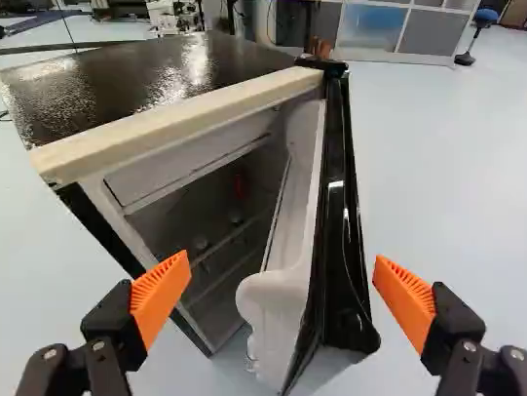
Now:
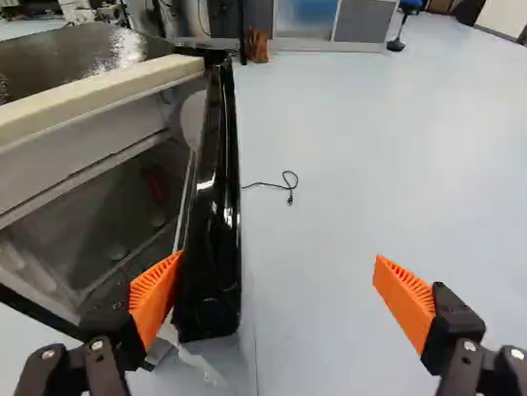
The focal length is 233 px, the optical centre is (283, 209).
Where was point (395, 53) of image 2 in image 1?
[462, 67]
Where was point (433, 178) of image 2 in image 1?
[505, 205]
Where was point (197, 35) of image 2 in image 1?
[263, 43]
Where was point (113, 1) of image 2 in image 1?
[193, 9]
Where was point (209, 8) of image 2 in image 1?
[278, 17]
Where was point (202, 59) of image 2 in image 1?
[322, 71]
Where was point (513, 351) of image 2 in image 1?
on the gripper
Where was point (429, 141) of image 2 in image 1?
[500, 165]
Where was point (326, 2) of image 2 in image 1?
[394, 14]
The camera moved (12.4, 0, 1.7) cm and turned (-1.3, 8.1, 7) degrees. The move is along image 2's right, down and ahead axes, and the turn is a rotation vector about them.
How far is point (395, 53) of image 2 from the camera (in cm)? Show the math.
Match in image 1: (462, 67)
Lens distortion: small
Without the rotation = (462, 67) rotated by (1.3, -8.1, -7) degrees = (400, 55)
Disparity in x = 400 − 395 = 5 px, too small to triangulate
Estimated depth ≈ 369.3 cm
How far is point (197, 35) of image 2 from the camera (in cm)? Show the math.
Match in image 1: (263, 43)
Lens distortion: small
Without the rotation = (263, 43) rotated by (1.3, -8.1, -7) degrees = (207, 36)
Disparity in x = 207 − 197 = 10 px
Pixels from centre = 207 − 283 = -76 px
Depth = (focal length × move right − pixels from centre × move ahead) / disparity = (233 × 12.4 − (-76) × 1.7) / 10 = (2889.2 − (-129.2)) / 10 = 3018.4 / 10 = 301.8 cm
